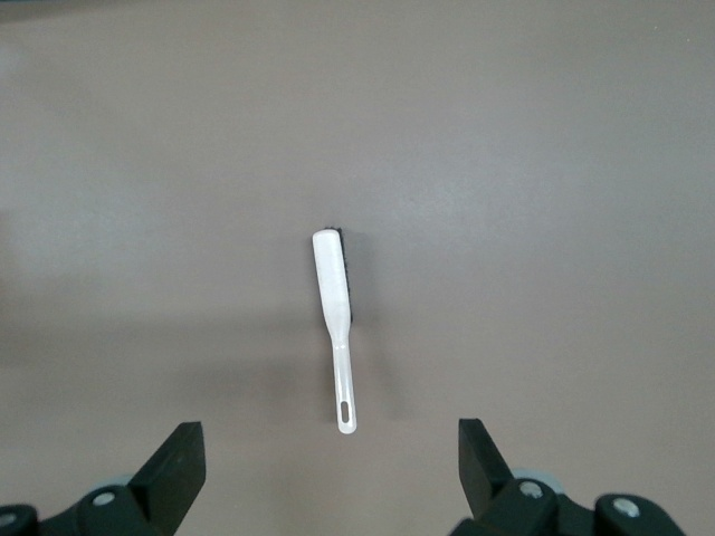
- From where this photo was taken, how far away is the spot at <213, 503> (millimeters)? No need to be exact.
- About 675 mm
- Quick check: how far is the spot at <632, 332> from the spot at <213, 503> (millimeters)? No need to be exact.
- About 688 mm
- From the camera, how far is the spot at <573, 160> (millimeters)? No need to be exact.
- About 616 mm
